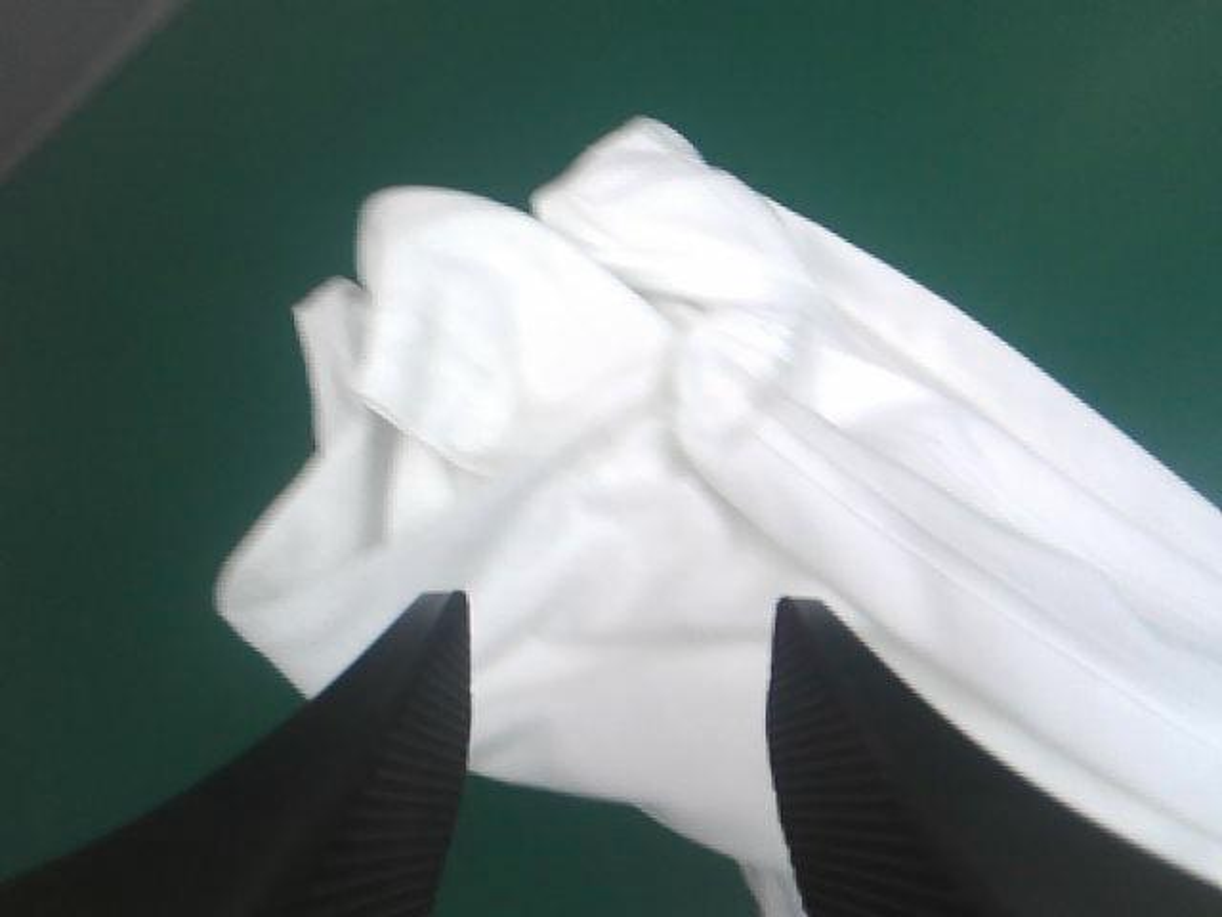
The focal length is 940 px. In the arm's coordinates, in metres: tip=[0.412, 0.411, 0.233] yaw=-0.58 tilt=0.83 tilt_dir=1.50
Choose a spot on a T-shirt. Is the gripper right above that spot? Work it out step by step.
T-shirt: at (631, 459)
Spot straight below the gripper: (866, 709)
Error right in the image ≈ -0.064 m
Error up in the image ≈ 0.072 m
Image right, in the arm's axes = (cos(yaw), sin(yaw)) = (cos(-0.58), sin(-0.58)) = (0.836, -0.548)
Image up, in the arm's axes = (-sin(yaw), cos(yaw)) = (0.548, 0.836)
Move = error right * image right + error up * image up = -0.064 * (0.836, -0.548) + 0.072 * (0.548, 0.836) = (-0.014, 0.095) m
New position = tip + move = (0.412, 0.411) + (-0.014, 0.095) = (0.398, 0.506) m
Length of the move = sqrt((-0.014)^2 + 0.095^2) = 0.096 m
Lined up (within 0.02 m)? 0.096 >= 0.02, so no
